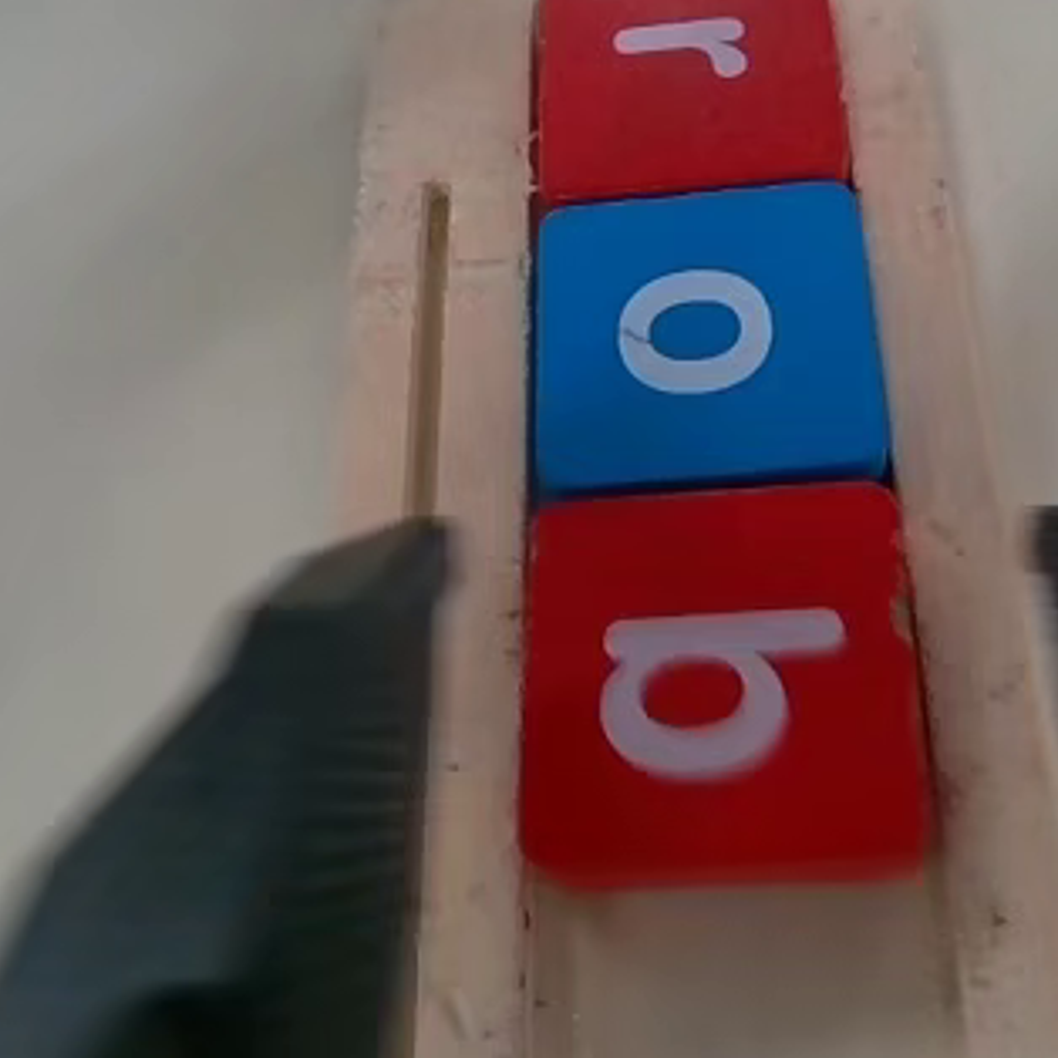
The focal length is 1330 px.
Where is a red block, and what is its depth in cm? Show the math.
Position in the image: (719, 682)
Endpoints: (525, 694), (919, 678)
Size in the image = √((919 − 525)² + (694 − 678)²) = 394 px
Real size ≈ 3.0 cm
Depth = focal length × real size / size in the image = 1330 × 3.0 / 394 = 10.1 cm
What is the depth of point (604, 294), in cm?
12.0
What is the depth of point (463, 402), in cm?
12.7
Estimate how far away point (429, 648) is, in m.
0.087
